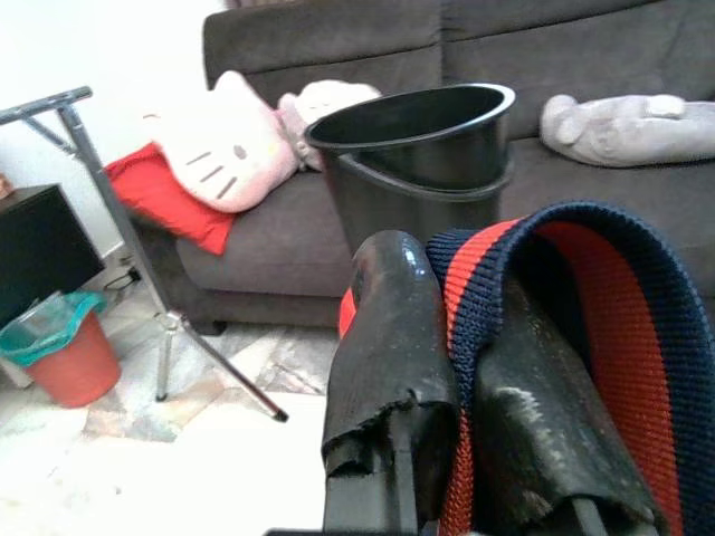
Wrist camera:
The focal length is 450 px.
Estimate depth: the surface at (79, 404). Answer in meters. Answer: 1.30
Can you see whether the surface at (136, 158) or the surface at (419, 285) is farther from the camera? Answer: surface at (136, 158)
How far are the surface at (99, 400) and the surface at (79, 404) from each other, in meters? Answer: 0.05
